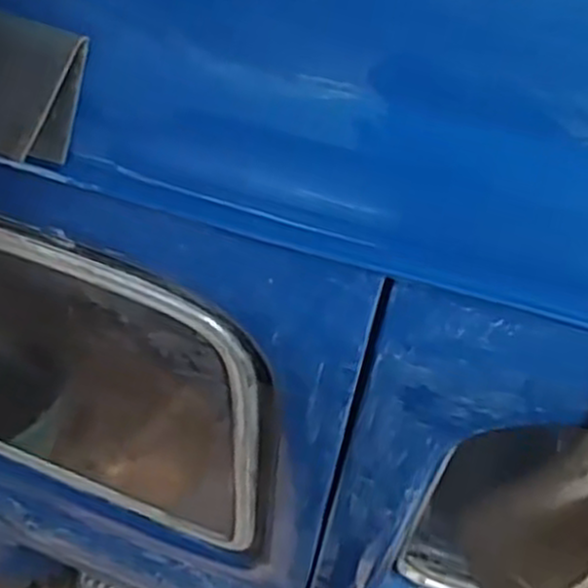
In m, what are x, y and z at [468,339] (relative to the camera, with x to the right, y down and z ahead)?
(0.072, 0.017, 0.315)

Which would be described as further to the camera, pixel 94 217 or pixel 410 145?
pixel 94 217

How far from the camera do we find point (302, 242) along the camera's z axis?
30.8 cm

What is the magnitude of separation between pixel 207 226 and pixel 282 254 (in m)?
0.034

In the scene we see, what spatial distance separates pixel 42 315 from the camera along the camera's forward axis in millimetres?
1485

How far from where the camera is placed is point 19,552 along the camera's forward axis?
1460mm

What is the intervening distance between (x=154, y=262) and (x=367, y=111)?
0.121 meters

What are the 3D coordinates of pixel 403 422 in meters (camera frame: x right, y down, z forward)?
(0.050, 0.056, 0.359)

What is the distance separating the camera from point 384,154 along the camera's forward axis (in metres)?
0.293

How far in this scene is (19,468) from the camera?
69.2 cm

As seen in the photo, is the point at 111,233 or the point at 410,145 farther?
the point at 111,233

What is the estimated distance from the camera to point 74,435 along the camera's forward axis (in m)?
1.631

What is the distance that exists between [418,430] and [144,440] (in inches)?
54.96

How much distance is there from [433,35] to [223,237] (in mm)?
119

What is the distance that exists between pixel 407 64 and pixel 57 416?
4.726ft

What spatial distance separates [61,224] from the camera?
349 millimetres

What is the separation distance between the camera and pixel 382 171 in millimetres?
294

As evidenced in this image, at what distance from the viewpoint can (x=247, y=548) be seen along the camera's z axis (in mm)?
581

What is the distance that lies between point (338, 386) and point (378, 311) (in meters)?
0.049

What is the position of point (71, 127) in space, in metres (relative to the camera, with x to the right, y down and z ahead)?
(-0.094, -0.072, 0.315)
